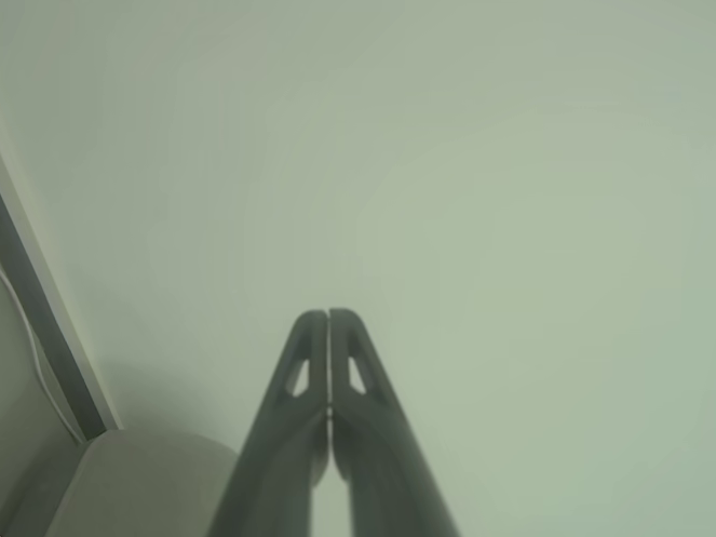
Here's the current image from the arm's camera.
1. How far away from the viewer does the spot at pixel column 449, row 246 sit? Tell me briefly.
Approximately 71.4 cm.
2. Along the viewing direction, how far away is the spot at pixel column 394, row 362? Tell me briefly.
Looks like 82.0 cm.
3. the spot at pixel column 2, row 235 or the spot at pixel column 630, row 410 nearer to camera
Tell me briefly.
The spot at pixel column 2, row 235 is closer.
4. Calculate the distance from the spot at pixel column 449, row 246 to the spot at pixel column 470, row 306. Tell me briefly.
roughly 10.3 cm
5. Need depth of the spot at pixel column 40, row 84 from the camera. Tell me briefly.
Somewhere near 61.4 cm.
